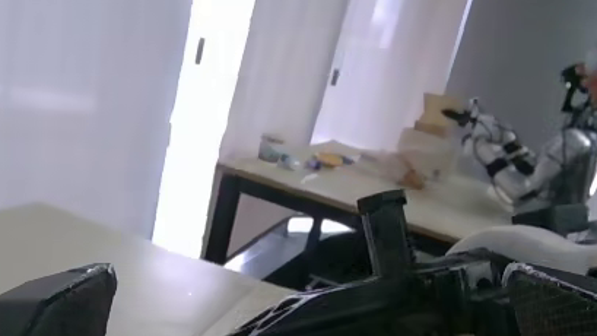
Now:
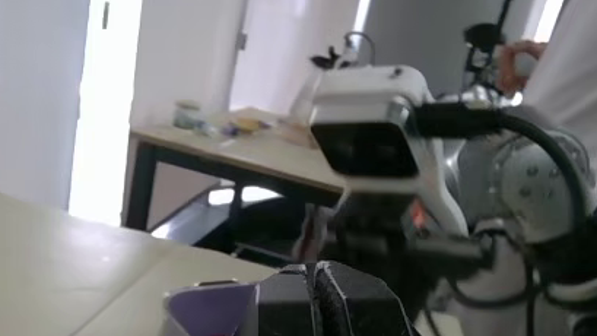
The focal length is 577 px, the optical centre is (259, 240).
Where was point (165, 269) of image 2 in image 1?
[247, 306]
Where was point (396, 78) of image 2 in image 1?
moved
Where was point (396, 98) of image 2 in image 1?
moved
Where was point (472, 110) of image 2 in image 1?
moved
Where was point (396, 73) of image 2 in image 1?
moved
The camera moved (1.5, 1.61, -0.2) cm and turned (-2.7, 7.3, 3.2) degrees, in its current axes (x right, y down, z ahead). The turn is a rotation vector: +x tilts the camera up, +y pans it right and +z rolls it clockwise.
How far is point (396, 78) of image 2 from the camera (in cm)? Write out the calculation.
Same point in image 1: it moved, so can't triangulate
Depth by eye ≈ 24.3 cm
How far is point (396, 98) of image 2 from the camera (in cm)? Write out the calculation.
Same point in image 1: it moved, so can't triangulate
Depth by eye ≈ 23.2 cm
